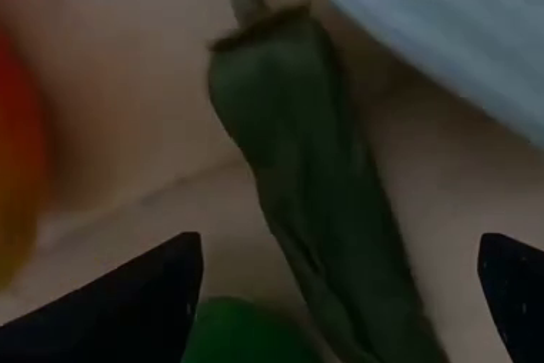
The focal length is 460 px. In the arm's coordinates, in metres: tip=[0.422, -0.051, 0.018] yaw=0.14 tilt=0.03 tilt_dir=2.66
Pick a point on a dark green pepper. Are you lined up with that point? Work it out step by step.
Dark green pepper: pixel (329, 223)
Spot straight below the gripper: (344, 241)
Offset right in the picture: about -0.003 m
Offset up in the picture: about 0.005 m
Picture right, in the arm's axes = (cos(yaw), sin(yaw)) = (cos(0.14), sin(0.14)) = (0.990, 0.140)
Picture up, in the arm's axes = (-sin(yaw), cos(yaw)) = (-0.140, 0.990)
Move = offset right * picture right + offset up * picture up = -0.003 * (0.990, 0.140) + 0.005 * (-0.140, 0.990) = (-0.004, 0.005) m
New position = tip + move = (0.422, -0.051) + (-0.004, 0.005) = (0.418, -0.046) m
Distance to move = sqrt((-0.004)^2 + 0.005^2) = 0.006 m
Lined up (within 0.02 m)? 0.006 < 0.02, so yes
